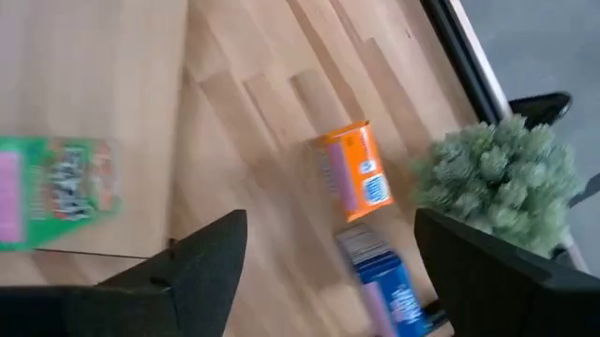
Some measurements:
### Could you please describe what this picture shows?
The picture looks down past two dark gripper fingers at a wooden surface with small orange, blue and green packages and a bushy grey-green plant.

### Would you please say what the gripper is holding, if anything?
The gripper doesn't appear to be holding anything, as its fingers are open.

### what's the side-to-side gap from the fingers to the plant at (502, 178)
15.6 cm right.

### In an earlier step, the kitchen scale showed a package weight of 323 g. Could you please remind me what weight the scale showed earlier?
323 g

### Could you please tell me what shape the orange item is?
The orange item is a rectangular box.

